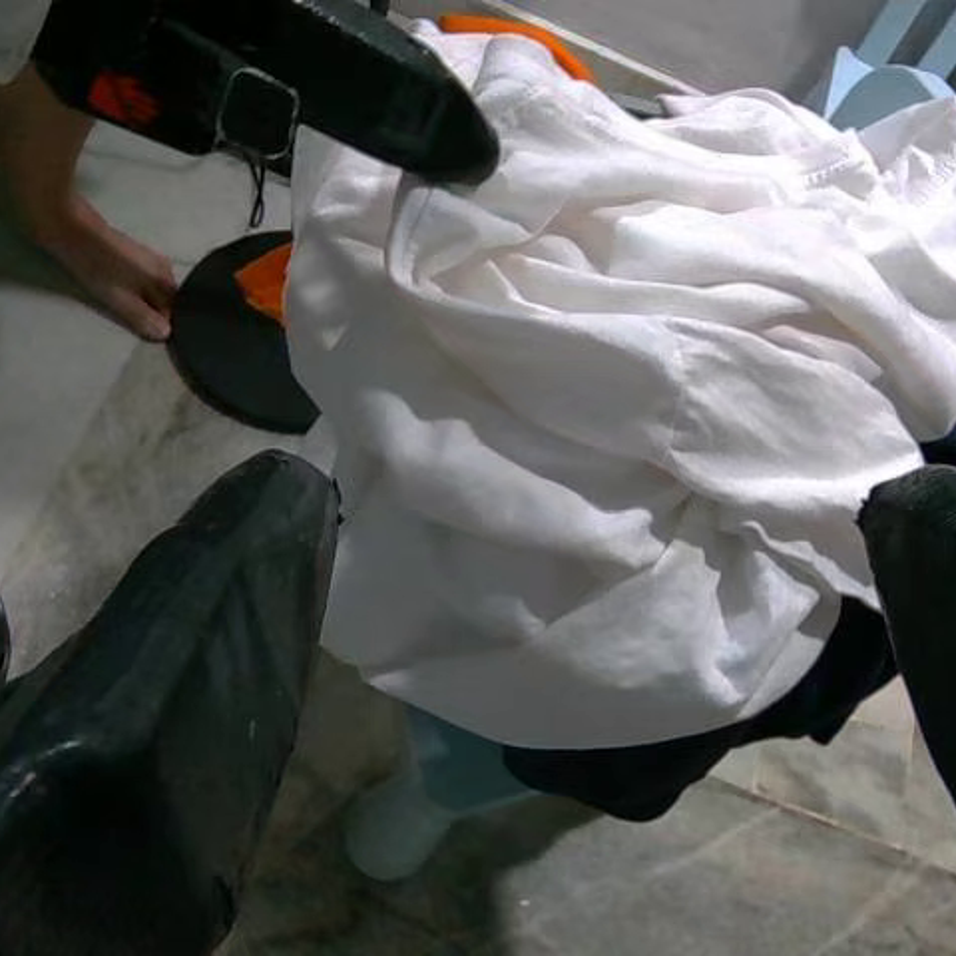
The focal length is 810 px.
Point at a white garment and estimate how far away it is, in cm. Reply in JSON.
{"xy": [618, 377], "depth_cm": 23.8}
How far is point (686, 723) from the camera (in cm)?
26.6
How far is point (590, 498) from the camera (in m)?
0.25
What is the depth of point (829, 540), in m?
0.26
